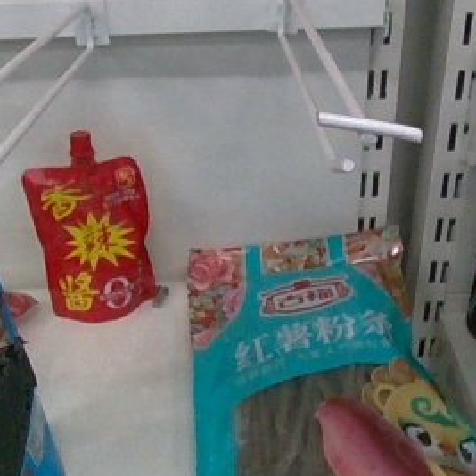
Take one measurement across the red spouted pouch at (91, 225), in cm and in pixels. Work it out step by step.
Actual size ≈ 9.4 cm
Endpoints: (39, 238), (148, 212)
Size in pixels = √((148 − 39)² + (238 − 212)²) = 112 px
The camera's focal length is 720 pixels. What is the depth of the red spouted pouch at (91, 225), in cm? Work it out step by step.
Depth = focal length × actual size / size in pixels = 720 × 9.4 / 112 = 60.4 cm
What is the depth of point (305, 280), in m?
0.62
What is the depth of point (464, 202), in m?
0.68
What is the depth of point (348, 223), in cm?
68.6
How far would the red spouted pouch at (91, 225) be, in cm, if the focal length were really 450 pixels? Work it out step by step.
Depth = focal length × actual size / size in pixels = 450 × 9.4 / 112 = 37.8 cm
